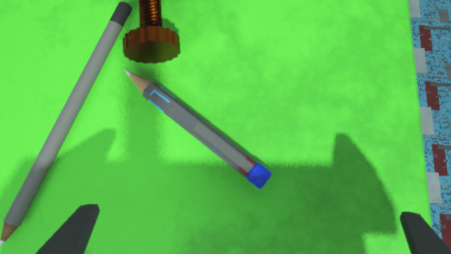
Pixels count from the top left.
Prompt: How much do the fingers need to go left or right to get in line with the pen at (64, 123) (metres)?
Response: left 0.094 metres

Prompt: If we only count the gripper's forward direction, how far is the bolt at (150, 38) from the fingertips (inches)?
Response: 3.2 inches

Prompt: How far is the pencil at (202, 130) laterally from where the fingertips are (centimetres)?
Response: left 2.4 centimetres

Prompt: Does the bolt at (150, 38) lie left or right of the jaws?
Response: left

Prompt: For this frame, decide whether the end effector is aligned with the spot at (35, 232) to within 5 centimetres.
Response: no

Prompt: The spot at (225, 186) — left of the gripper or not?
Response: yes

